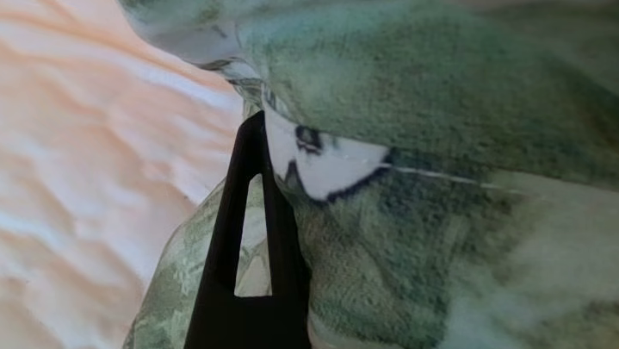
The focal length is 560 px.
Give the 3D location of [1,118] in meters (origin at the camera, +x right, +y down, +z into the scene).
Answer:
(-0.220, -0.040, 0.374)

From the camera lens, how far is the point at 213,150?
15.96 inches

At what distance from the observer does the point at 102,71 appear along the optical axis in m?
0.41

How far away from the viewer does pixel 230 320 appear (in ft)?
0.27

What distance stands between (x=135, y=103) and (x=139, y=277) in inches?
5.29

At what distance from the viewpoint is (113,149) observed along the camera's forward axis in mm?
385

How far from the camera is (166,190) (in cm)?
38.1

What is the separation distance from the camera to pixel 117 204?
0.37 m

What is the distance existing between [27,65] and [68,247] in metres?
0.15

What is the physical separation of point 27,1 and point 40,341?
277 millimetres

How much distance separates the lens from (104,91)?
405 mm

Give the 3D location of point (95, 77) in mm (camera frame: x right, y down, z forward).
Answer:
(-165, -75, 409)

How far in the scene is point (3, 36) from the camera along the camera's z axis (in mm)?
407

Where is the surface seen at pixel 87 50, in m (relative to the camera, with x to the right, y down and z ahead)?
(-0.176, -0.098, 0.419)

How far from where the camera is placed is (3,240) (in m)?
0.34

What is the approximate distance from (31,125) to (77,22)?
0.10 meters

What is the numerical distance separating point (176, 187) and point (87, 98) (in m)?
0.10
